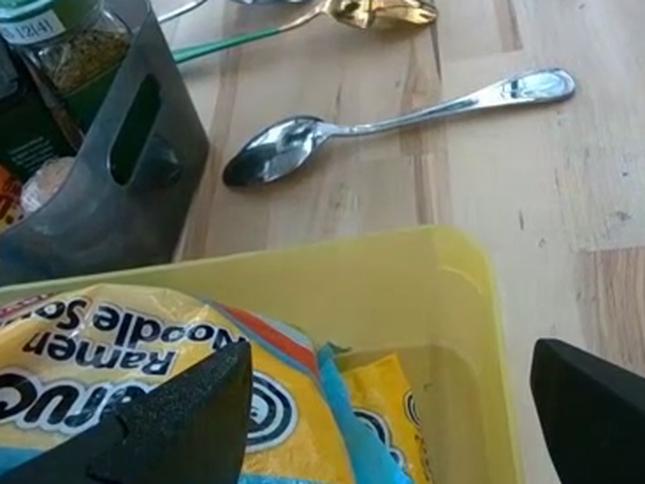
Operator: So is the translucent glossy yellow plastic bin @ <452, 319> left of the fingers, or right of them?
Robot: Right, I think.
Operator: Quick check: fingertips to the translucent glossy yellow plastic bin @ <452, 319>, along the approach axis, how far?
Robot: 8.8 centimeters from the fingertips.
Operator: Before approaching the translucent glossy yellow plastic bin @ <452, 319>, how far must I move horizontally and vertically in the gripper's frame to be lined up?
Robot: It's 2.9 centimeters right and 3.3 centimeters down.
